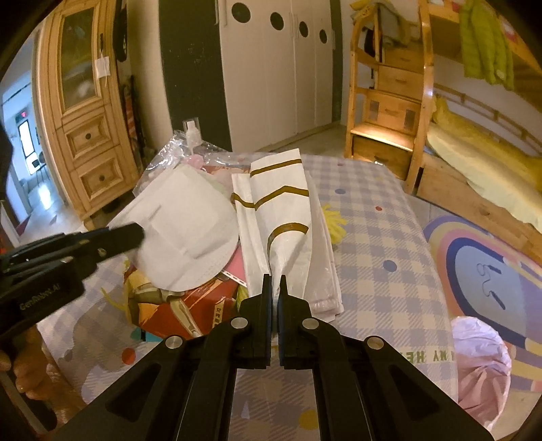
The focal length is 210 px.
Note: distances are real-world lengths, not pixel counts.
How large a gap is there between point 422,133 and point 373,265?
1.101 m

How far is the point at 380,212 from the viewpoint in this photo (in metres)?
0.237

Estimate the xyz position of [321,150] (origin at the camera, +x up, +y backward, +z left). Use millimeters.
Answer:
(660, -1599, -390)

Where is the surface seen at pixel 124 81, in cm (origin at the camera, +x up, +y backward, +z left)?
(96.4, -81.5, 96.4)

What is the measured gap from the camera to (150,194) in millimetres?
138

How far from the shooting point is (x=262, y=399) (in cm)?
9.8

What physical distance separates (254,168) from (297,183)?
0.124ft

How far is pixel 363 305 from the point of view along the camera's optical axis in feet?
0.480

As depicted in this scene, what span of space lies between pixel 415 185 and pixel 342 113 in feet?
5.574

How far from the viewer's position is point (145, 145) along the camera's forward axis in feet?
3.695

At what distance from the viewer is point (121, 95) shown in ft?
2.768

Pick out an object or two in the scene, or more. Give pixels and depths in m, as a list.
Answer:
- limp gold-striped plastic bag [281, 210]: 0.115 m

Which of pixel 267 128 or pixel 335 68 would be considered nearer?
pixel 267 128

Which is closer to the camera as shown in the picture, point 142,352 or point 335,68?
point 142,352

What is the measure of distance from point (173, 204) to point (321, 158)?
311mm

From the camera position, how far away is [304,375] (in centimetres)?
11.0

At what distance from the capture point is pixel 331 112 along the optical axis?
6.815 feet

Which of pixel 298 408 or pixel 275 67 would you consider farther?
pixel 275 67
